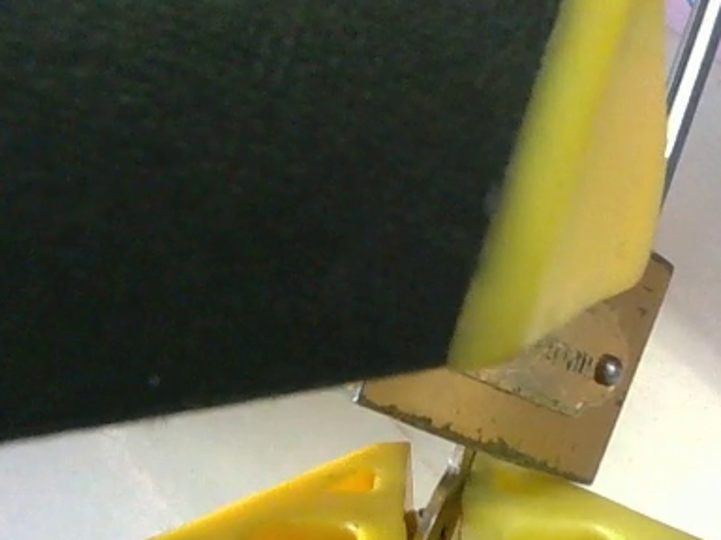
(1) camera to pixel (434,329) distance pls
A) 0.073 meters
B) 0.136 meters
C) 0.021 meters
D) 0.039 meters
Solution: D) 0.039 meters
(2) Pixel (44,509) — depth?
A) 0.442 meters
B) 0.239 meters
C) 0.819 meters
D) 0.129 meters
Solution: D) 0.129 meters
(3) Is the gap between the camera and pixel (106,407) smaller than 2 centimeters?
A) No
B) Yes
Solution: A) No
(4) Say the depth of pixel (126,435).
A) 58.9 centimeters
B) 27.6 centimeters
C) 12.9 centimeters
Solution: C) 12.9 centimeters
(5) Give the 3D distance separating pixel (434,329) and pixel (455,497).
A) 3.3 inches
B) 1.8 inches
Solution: B) 1.8 inches
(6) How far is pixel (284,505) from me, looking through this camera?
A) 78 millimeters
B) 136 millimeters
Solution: A) 78 millimeters
